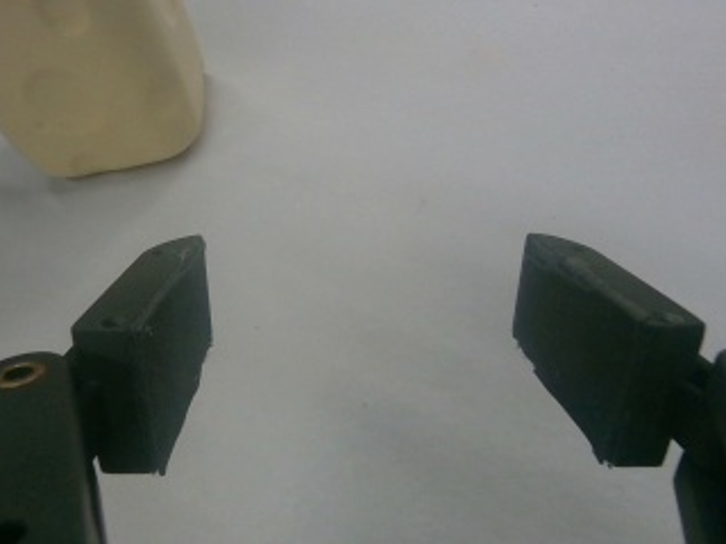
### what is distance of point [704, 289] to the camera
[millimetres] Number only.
174

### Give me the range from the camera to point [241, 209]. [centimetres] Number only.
20.6

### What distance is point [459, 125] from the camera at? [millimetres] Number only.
223

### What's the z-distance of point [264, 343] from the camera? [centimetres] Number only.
17.3

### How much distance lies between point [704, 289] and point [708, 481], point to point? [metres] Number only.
0.129

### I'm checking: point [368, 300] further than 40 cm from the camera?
no

